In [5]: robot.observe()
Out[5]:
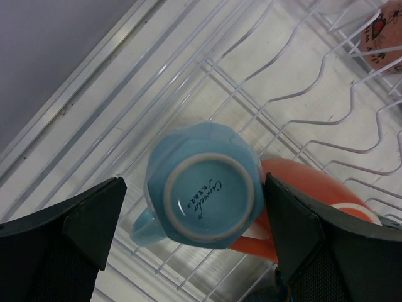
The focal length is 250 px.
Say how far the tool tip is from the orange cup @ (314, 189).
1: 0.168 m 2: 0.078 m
2
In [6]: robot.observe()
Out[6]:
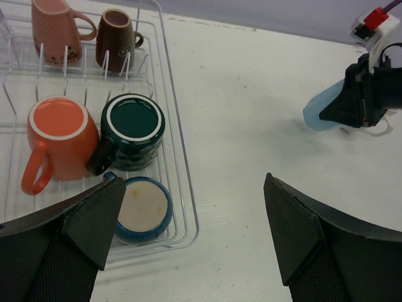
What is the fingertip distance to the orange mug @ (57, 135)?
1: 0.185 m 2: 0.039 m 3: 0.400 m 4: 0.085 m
1
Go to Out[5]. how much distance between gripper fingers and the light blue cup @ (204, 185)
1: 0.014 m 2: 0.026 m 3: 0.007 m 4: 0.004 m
2
